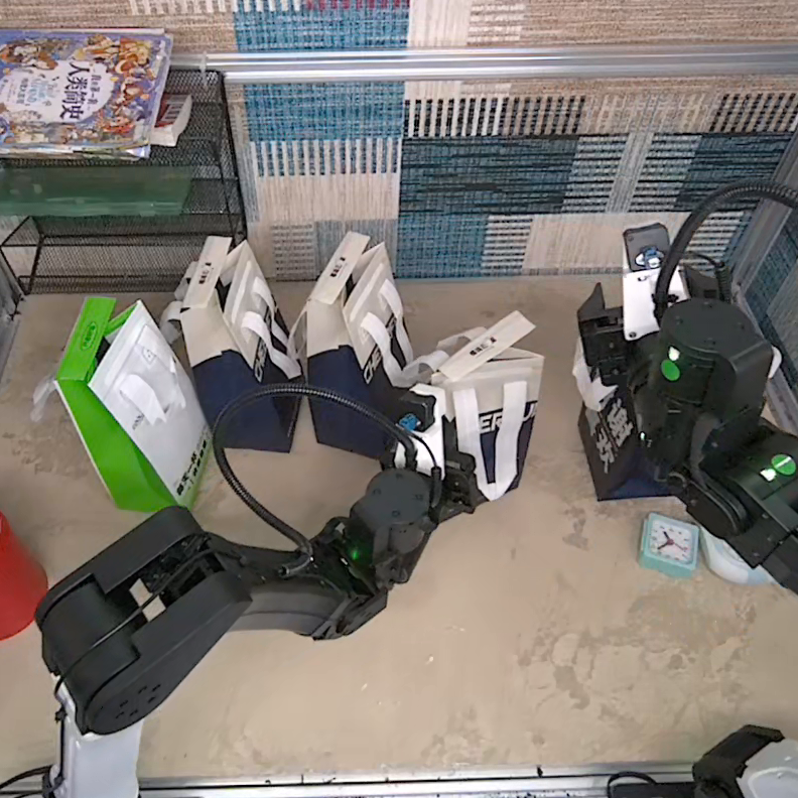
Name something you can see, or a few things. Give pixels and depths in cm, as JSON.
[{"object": "green folder on shelf", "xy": [24, 190], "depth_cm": 100.2}, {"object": "black wire mesh shelf", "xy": [56, 254], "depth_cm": 121.6}, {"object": "colourful picture book", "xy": [42, 90], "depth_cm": 81.7}]
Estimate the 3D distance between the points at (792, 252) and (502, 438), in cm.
62.0
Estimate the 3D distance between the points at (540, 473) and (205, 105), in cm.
65.1
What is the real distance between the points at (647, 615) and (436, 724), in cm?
28.0
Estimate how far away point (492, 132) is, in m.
1.072
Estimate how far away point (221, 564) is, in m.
0.532
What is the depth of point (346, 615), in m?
0.680
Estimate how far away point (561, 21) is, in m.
0.943
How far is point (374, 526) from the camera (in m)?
0.659
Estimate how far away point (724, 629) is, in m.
0.881
